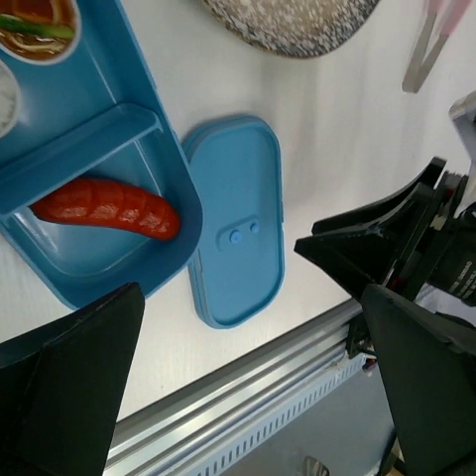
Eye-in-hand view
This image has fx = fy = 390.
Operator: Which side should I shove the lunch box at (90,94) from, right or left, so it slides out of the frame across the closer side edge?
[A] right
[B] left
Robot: A
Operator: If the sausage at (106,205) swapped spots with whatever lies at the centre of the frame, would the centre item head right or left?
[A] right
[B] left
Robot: B
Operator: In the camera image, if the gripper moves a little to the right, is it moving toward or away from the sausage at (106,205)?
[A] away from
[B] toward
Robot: A
